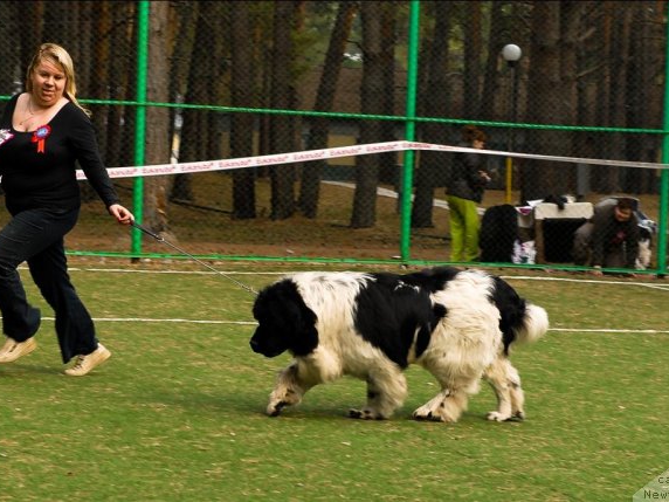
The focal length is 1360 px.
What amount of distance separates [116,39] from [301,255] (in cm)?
998

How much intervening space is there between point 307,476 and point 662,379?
12.1 ft

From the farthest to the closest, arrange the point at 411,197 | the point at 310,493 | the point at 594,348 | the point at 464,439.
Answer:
1. the point at 411,197
2. the point at 594,348
3. the point at 464,439
4. the point at 310,493

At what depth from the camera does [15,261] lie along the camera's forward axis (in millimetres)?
7319

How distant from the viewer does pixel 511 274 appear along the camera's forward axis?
14.3 m

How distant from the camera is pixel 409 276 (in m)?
7.07

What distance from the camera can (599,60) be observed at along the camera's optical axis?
106 ft

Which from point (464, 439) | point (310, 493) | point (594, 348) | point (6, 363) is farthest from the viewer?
point (594, 348)

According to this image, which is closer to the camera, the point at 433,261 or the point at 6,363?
the point at 6,363

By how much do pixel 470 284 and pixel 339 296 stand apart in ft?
2.35

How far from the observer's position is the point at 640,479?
6.10 metres

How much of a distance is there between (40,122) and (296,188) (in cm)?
1383

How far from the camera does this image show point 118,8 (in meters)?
24.9

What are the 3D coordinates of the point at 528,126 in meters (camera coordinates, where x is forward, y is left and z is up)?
(14.07, -2.01, 1.28)

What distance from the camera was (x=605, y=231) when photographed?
581 inches

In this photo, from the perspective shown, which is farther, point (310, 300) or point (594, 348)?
point (594, 348)

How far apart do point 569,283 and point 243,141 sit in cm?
956

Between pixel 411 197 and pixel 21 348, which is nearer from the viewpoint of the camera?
pixel 21 348

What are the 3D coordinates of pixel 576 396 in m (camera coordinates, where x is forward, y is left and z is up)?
(8.07, -1.43, -0.86)

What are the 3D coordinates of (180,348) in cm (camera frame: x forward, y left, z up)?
(917, 104, -66)

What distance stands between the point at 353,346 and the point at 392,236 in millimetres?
10042

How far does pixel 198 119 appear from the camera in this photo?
22.4 metres

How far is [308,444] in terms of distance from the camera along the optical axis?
6417 mm
